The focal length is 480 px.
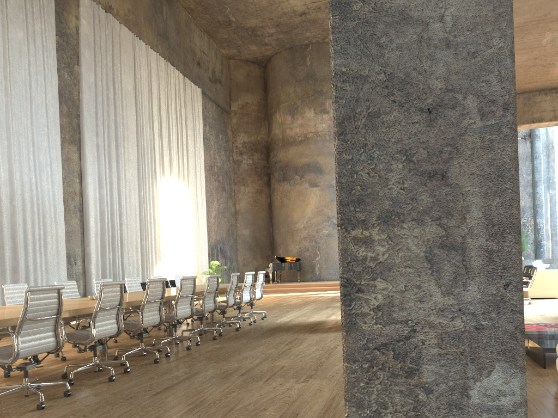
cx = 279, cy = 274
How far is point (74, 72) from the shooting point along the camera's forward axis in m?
12.6

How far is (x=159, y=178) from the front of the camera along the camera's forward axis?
1640cm

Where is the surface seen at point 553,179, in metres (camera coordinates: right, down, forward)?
(14.21, -4.85, 24.75)

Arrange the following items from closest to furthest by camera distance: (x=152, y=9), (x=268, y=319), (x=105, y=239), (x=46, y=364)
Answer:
1. (x=46, y=364)
2. (x=268, y=319)
3. (x=105, y=239)
4. (x=152, y=9)

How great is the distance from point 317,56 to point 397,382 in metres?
23.8

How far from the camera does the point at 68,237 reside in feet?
39.8

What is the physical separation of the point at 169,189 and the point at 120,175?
122 inches

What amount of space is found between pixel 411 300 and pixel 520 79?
772 cm

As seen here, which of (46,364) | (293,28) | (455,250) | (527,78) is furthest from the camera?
(293,28)

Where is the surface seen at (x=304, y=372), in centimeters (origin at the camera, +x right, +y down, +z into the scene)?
(26, 102, 491)

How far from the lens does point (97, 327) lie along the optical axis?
4.91 meters

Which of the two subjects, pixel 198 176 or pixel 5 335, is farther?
pixel 198 176

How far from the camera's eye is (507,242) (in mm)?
1166

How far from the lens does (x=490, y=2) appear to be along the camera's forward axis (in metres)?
1.16

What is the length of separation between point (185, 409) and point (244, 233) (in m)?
20.6

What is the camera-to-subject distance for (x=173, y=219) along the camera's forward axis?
17.2m

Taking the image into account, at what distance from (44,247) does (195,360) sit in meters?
7.13

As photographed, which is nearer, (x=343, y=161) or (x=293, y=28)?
(x=343, y=161)

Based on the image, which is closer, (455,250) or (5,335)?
(455,250)

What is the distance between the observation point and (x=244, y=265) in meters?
24.1

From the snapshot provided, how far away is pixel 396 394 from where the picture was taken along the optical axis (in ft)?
4.08

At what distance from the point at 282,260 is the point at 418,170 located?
2109cm

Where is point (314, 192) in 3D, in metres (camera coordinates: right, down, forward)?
(1.66, -3.85, 22.66)
